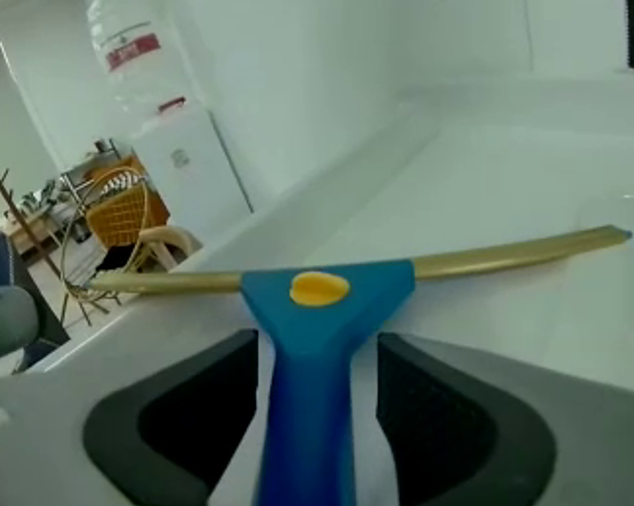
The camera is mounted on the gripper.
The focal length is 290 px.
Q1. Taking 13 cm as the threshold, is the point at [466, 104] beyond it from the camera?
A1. Yep

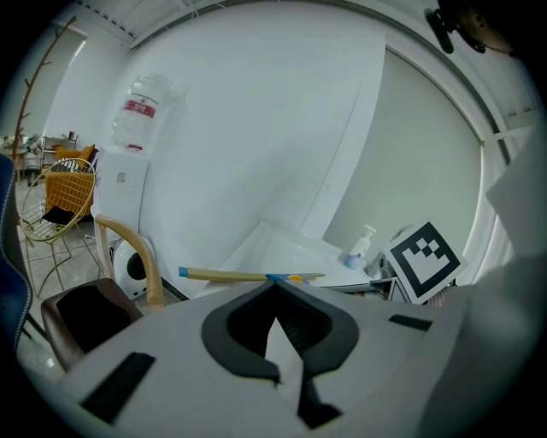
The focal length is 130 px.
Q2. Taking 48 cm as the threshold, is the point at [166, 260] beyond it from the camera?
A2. Yep

